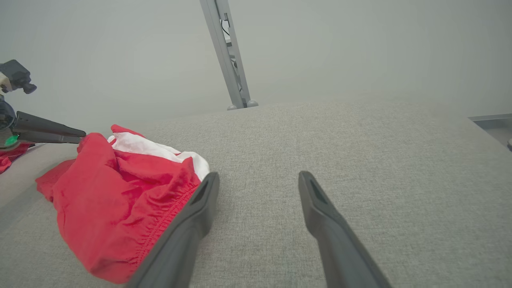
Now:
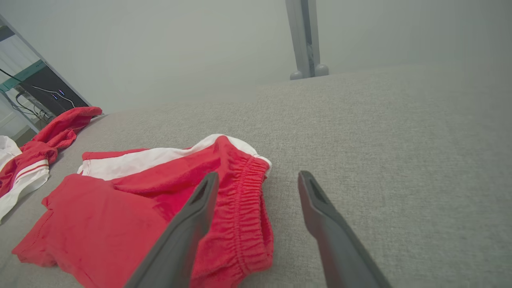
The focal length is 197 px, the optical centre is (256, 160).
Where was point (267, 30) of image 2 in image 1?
[204, 73]
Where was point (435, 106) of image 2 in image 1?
[295, 127]
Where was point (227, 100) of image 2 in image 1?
[160, 127]
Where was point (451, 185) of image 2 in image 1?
[286, 173]
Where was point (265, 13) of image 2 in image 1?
[201, 60]
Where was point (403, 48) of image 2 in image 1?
[310, 90]
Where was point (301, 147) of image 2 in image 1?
[203, 157]
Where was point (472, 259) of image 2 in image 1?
[286, 213]
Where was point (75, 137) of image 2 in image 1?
[10, 163]
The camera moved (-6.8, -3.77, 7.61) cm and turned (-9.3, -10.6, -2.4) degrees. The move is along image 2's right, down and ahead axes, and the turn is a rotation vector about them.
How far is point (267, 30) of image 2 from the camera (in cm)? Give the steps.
In image 1: (204, 73)
Lens distortion: small
Without the rotation = (204, 73) rotated by (9.3, 10.6, 2.4) degrees = (243, 33)
Shift in x = 243 - 267 = -24 px
Pixels from centre = 243 - 256 = -13 px
Depth = (focal length × move right - pixels from centre × move ahead) / shift = (197 × (-6.8) - (-13) × 7.61) / (-24) = (-1339.6 - (-98.93)) / (-24) = -1240.67 / (-24) = 51.7 cm
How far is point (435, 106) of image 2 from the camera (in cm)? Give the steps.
In image 1: (295, 127)
Lens distortion: too large to triangulate
Depth ≈ 19.5 cm
